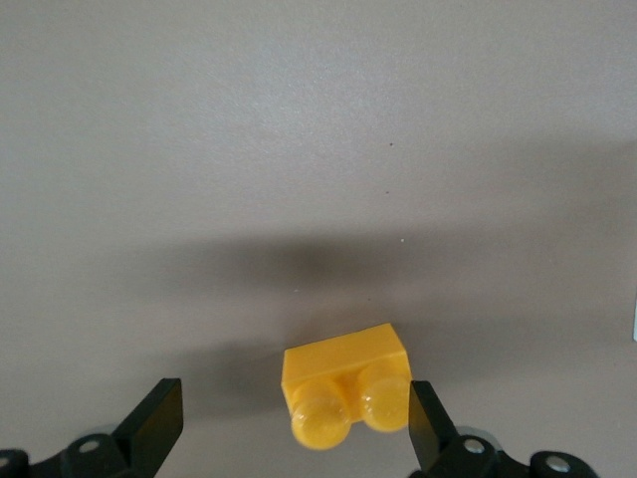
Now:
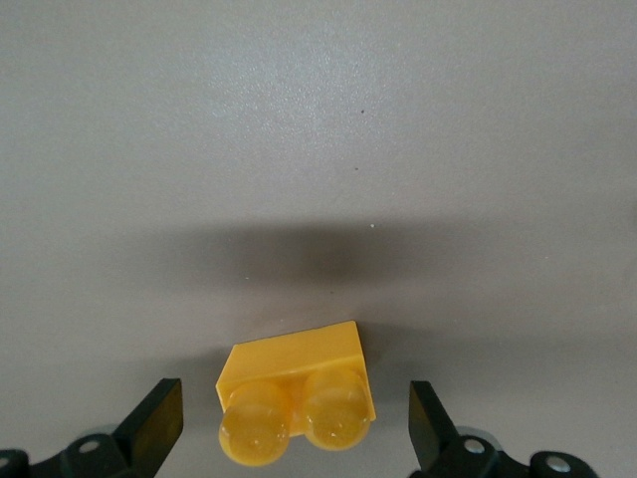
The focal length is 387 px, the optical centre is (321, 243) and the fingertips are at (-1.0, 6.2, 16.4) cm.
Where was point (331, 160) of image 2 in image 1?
[361, 182]
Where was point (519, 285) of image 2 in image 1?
[529, 285]
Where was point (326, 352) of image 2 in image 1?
[372, 350]
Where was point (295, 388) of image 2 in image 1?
[350, 382]
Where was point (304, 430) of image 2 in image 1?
[362, 417]
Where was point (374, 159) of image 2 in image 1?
[402, 182]
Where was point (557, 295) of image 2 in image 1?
[562, 292]
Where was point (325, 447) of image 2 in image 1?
[381, 430]
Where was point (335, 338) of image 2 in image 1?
[377, 338]
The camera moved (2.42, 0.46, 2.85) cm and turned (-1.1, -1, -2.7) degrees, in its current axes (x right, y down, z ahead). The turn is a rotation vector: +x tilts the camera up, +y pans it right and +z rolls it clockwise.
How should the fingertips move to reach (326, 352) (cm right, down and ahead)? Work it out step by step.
Same point in image 1: (372, 350)
Lens distortion: small
Without the rotation = (372, 350) rotated by (1.1, 1, 2.7) degrees = (374, 345)
Disparity in x = 374 - 326 = 48 px
Pixels from centre = 374 - 321 = 53 px
Depth = (focal length * move right - pixels from centre * move ahead) / disparity = (387 * 2.42 - 53 * 2.85) / 48 = (936.54 - 151.05) / 48 = 785.49 / 48 = 16.4 cm
Right of the camera = (x - centre x) * depth / focal length = (326 - 321) * 16.4 / 387 = 0.2 cm
Down from the camera = (y - centre y) * depth / focal length = (352 - 243) * 16.4 / 387 = 4.6 cm
From the fingertips = (right, down, depth) - fingertips = (0.2, 4.6, 16.4) - (-1.0, 6.2, 16.4) = (1.2, -1.6, 0.0) cm
Between the fingers? maybe
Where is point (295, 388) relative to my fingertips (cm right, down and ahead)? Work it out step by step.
Same point in image 1: (350, 382)
Lens distortion: small
Without the rotation = (350, 382) rotated by (1.1, 1, 2.7) degrees = (350, 375)
Disparity in x = 350 - 295 = 55 px
Pixels from centre = 350 - 321 = 29 px
Depth = (focal length * move right - pixels from centre * move ahead) / disparity = (387 * 2.42 - 29 * 2.85) / 55 = (936.54 - 82.65) / 55 = 853.89 / 55 = 15.5 cm
Right of the camera = (x - centre x) * depth / focal length = (295 - 321) * 15.5 / 387 = -1.0 cm
Down from the camera = (y - centre y) * depth / focal length = (388 - 243) * 15.5 / 387 = 5.8 cm
From the fingertips = (right, down, depth) - fingertips = (-1.0, 5.8, 15.5) - (-1.0, 6.2, 16.4) = (0.0, -0.4, -0.9) cm
Between the fingers? yes
